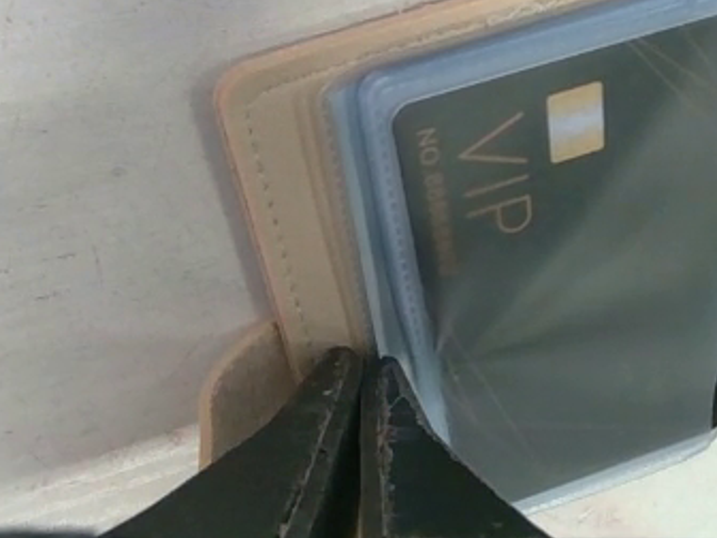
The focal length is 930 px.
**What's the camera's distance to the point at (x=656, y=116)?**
13.8 cm

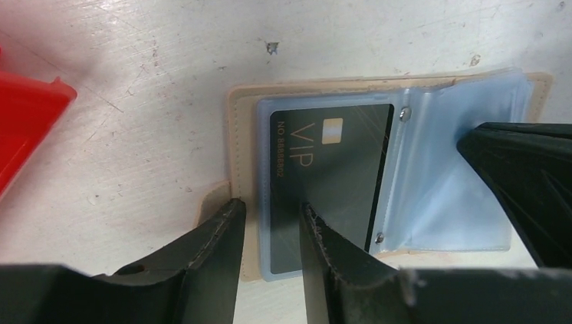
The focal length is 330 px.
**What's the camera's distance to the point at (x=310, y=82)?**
13.7 cm

